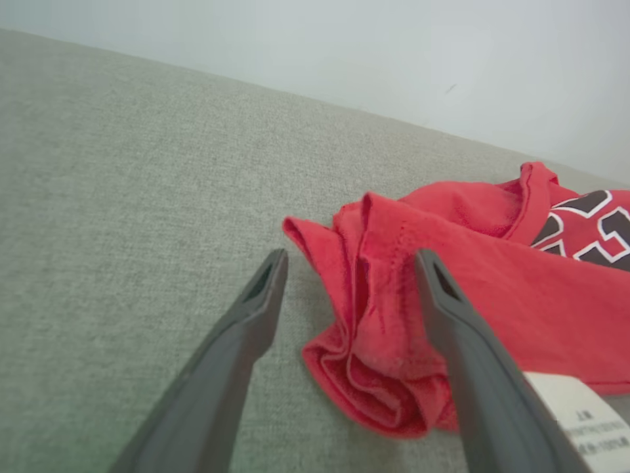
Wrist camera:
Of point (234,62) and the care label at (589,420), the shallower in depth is the care label at (589,420).
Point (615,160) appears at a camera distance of fifty-two centimetres.
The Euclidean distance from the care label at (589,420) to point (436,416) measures four centimetres.
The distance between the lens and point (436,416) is nine centimetres.
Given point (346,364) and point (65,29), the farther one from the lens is point (65,29).
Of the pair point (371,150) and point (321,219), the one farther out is point (371,150).
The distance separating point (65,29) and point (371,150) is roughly thirty-eight centimetres.
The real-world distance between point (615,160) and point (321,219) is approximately sixty-seven centimetres.
